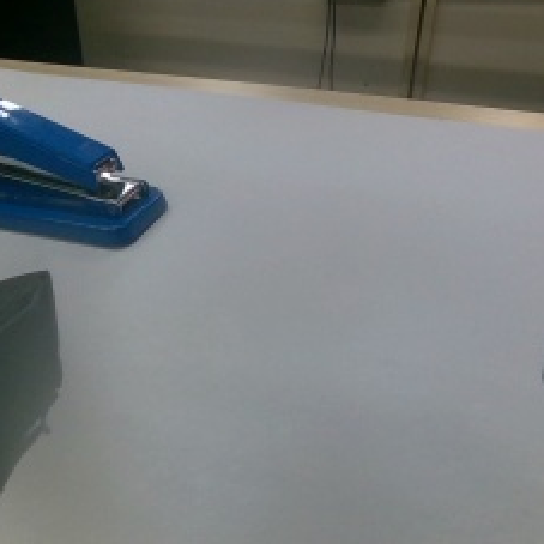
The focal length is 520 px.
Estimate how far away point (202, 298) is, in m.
0.222
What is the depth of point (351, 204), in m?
0.282
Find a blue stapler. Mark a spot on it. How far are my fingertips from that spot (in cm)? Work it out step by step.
Where the fingertips would meet: at (294, 295), depth ≈ 11.2 cm
Blue stapler: at (32, 180), depth ≈ 26.8 cm
Ahead = object depth - fingertip depth = 26.8 - 11.2 = 15.6 cm
Right of the fingertips ≈ -12.3 cm
Down from the fingertips ≈ -4.8 cm
Straight-line distance = sqrt(ahead^2 + right^2 + down^2) = sqrt(15.6^2 + (-12.3)^2 + (-4.8)^2) = 20.4 cm
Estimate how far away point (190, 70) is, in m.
1.578
